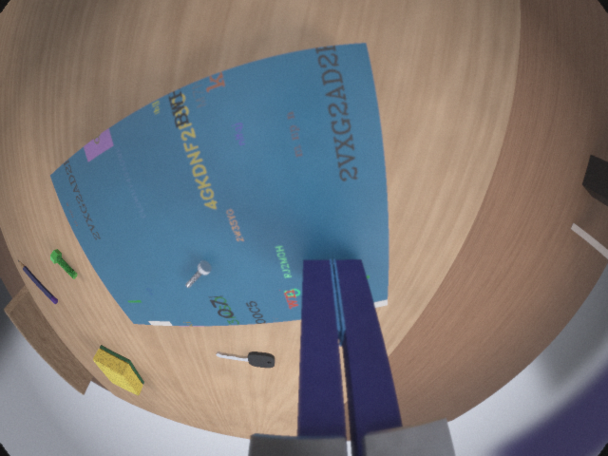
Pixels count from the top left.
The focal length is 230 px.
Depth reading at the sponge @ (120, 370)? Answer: Around 0.203m.
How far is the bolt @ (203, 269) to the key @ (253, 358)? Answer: Around 0.124m.
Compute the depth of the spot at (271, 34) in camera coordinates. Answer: Around 0.077m.
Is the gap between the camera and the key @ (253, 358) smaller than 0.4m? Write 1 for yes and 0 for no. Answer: 1
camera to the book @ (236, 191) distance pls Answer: Around 0.095m.
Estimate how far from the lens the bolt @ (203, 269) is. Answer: Around 0.107m.
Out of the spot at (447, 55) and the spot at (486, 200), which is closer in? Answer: The spot at (447, 55).
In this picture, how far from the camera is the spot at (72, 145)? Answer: Around 0.094m.
